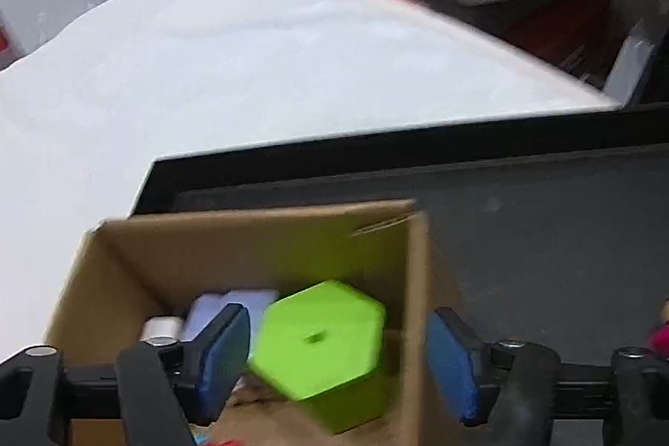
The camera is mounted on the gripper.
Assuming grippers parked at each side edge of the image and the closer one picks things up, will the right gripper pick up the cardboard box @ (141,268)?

No.

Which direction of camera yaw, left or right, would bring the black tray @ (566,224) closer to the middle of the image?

Right.

